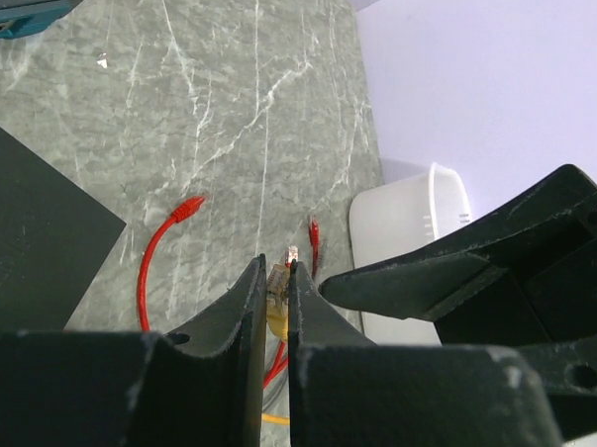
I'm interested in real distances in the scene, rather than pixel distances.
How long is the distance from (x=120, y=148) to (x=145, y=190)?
0.127 ft

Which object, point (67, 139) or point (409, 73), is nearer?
point (67, 139)

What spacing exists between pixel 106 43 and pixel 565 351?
1.200 ft

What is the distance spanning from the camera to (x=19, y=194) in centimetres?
22.6

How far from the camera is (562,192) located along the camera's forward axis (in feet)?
0.52

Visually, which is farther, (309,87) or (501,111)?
(501,111)

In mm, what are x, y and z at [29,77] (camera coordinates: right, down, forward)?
(-186, -101, 263)

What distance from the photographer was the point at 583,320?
151mm

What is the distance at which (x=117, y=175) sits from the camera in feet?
1.01

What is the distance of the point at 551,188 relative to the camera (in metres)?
0.16

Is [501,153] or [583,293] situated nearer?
[583,293]

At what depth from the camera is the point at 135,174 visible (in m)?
0.32

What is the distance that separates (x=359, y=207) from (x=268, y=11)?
320 mm

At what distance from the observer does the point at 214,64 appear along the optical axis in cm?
42.4

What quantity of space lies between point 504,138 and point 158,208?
0.65m

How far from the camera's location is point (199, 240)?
370 millimetres

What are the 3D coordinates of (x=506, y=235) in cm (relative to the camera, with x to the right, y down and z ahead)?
(8.6, 0.5, 16.0)
